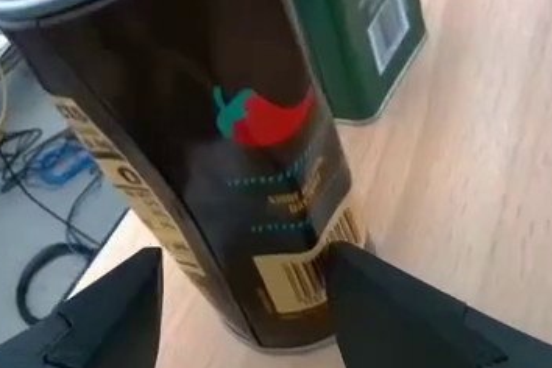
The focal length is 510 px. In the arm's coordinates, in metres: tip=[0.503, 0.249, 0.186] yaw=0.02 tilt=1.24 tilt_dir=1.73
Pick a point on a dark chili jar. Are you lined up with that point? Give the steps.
Dark chili jar: pixel (217, 128)
Going straight down, the gripper lands at: (251, 267)
Error right in the image ≈ 0.007 m, ignoring height (the point only appears left of the landing spot because of the viewpoint)
Error up in the image ≈ -0.001 m
Image right, in the arm's axes = (cos(yaw), sin(yaw)) = (cos(0.02), sin(0.02)) = (1.000, 0.020)
Image up, in the arm's axes = (-sin(yaw), cos(yaw)) = (-0.020, 1.000)
Move = error right · image right + error up · image up = 0.007 · (1.000, 0.020) + (-0.001) · (-0.020, 1.000) = (0.007, -0.001) m
Goal = tip + move = (0.503, 0.249) + (0.007, -0.001) = (0.510, 0.248) m
Distance to move = √(0.007² + (-0.001)²) = 0.007 m
Lined up (within 0.02 m)? 0.007 < 0.02, so yes
